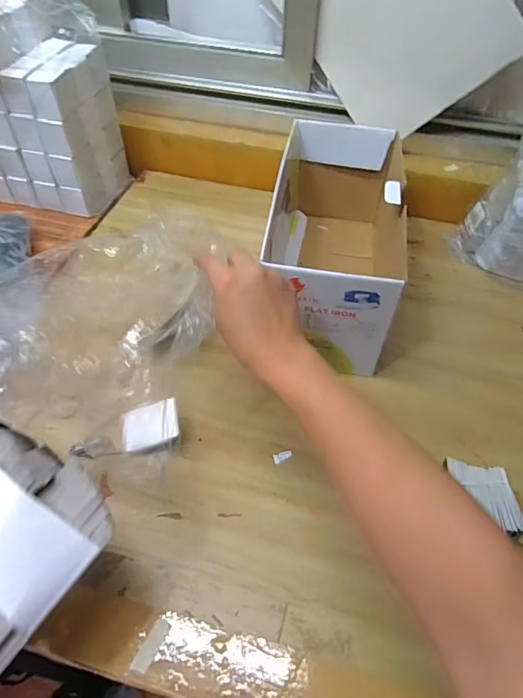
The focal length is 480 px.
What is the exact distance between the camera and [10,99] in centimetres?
56.5

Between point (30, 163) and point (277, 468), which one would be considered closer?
point (277, 468)

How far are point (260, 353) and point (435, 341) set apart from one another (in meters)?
0.282

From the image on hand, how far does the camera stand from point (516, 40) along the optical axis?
1.681 feet

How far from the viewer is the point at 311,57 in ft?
2.081

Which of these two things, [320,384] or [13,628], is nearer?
[13,628]

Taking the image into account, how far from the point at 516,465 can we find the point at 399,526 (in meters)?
0.232

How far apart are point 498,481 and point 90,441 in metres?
0.348

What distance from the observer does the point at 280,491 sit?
1.358ft

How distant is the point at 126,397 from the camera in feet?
1.480

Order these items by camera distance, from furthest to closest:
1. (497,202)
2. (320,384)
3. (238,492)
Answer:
1. (497,202)
2. (238,492)
3. (320,384)

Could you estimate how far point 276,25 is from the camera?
0.642m

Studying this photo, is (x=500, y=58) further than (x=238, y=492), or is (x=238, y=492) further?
(x=500, y=58)

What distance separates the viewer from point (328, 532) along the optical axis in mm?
391

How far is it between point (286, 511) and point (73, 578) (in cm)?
18.9

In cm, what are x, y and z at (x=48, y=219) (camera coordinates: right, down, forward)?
(-29.3, -17.9, 65.9)

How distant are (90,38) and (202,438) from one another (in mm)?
521

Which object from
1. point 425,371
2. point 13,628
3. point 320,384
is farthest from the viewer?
point 425,371

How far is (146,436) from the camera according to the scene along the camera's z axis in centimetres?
42.9

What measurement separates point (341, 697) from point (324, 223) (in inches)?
20.82

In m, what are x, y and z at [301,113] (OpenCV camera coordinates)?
(0.059, -0.343, 0.694)

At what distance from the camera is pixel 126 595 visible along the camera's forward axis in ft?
1.174

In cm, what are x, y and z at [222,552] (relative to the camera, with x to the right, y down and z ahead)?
(-3.1, 16.2, 38.1)
